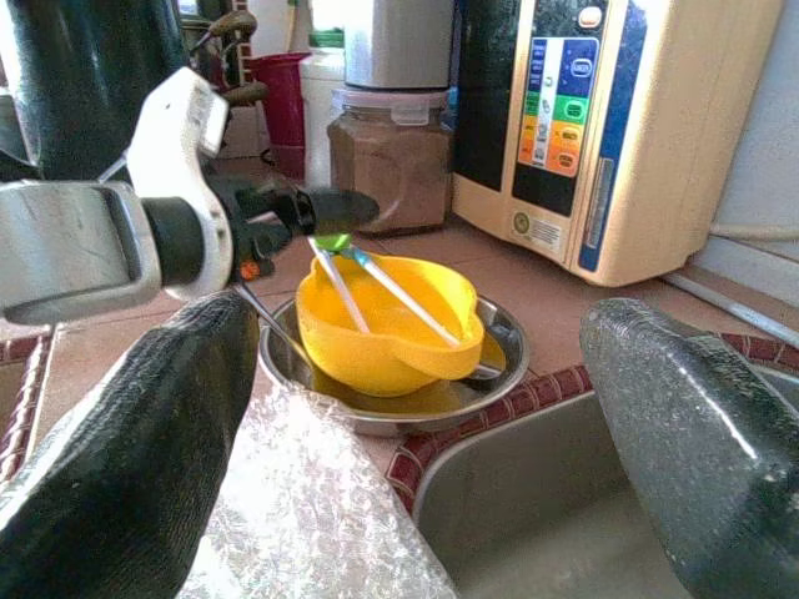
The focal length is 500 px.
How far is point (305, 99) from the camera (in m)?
0.623
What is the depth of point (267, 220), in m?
0.284
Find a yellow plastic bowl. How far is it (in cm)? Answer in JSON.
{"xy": [390, 361], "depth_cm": 26.1}
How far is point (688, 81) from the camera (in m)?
0.337
